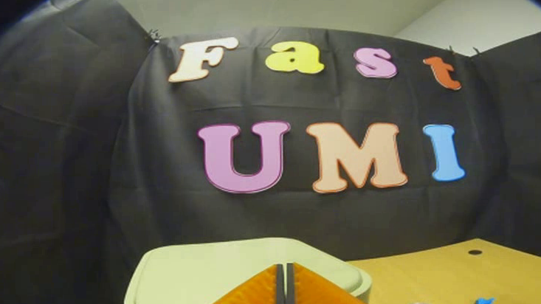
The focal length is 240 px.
(1) Estimate depth: the spot at (189, 130).
Solution: 83.7 cm
(2) The spot at (365, 195) is how far from the camera?
Solution: 74.5 cm
(3) Tell me the distance from the camera to the spot at (322, 87).
Solution: 87.2 cm
(4) Estimate depth: the spot at (327, 110).
Solution: 84.0 cm
